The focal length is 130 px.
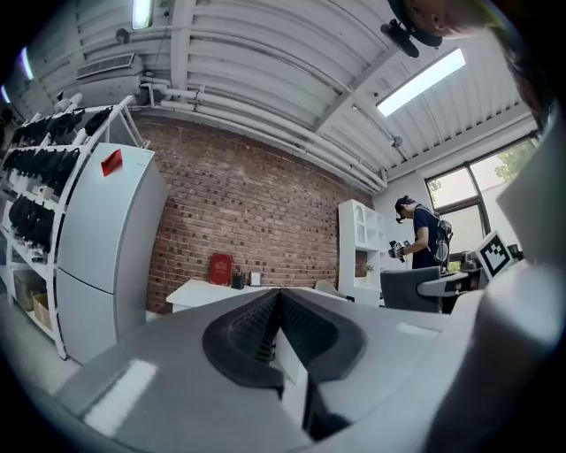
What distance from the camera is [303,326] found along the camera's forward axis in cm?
7.5

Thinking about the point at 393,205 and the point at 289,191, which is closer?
the point at 289,191

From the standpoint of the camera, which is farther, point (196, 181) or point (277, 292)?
point (196, 181)

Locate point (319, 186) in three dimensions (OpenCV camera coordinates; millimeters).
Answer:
(605, -591, 1980)

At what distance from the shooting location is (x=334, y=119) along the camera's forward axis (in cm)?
142.2

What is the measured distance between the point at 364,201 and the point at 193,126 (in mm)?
3233

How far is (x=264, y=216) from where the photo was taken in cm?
147.5

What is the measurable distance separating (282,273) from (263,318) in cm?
141.9

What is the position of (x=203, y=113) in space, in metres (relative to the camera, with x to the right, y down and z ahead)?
(-0.915, -1.322, 1.187)

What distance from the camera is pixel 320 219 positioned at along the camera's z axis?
1828mm

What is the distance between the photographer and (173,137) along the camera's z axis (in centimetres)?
117.5

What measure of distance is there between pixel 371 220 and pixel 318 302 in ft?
7.65

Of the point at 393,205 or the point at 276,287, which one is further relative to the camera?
the point at 393,205

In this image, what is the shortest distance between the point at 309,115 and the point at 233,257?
2.13 metres

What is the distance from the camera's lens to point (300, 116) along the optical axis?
5.340 ft

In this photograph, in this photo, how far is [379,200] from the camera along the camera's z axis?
252.0 centimetres

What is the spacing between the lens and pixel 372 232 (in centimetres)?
185.9

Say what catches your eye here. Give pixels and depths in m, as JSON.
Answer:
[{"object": "brick wall", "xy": [248, 221], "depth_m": 1.377}]
